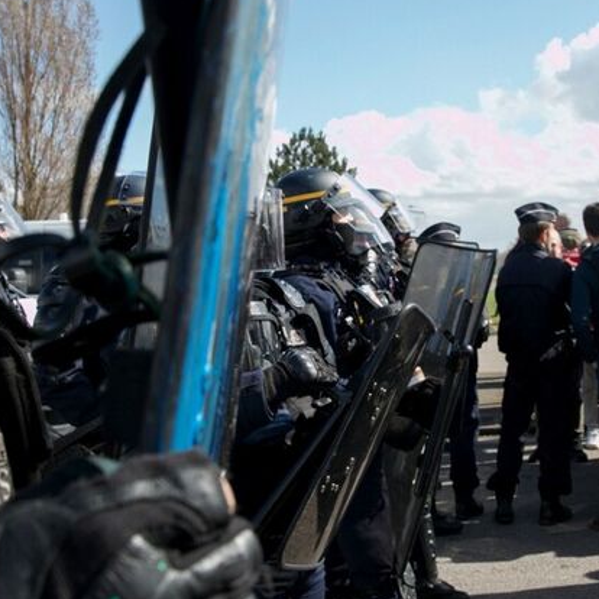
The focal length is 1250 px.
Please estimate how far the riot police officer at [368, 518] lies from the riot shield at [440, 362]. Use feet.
1.6

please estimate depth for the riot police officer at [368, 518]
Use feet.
11.4

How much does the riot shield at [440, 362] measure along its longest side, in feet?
3.1

